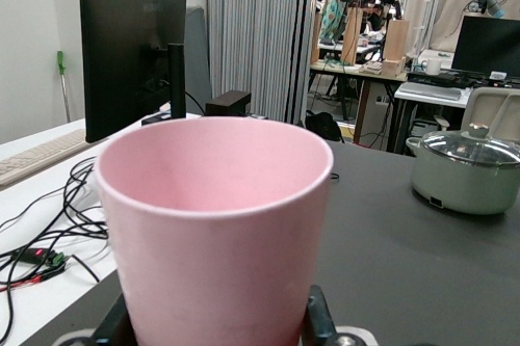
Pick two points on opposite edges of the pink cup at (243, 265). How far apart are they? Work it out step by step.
Physical span ≈ 5.2 cm
Edge pixels: (118, 265), (314, 265)
Span in pixels = 314 − 118 = 196 px
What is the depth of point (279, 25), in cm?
239.2
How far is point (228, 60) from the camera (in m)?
2.631
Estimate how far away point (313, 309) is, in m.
0.137
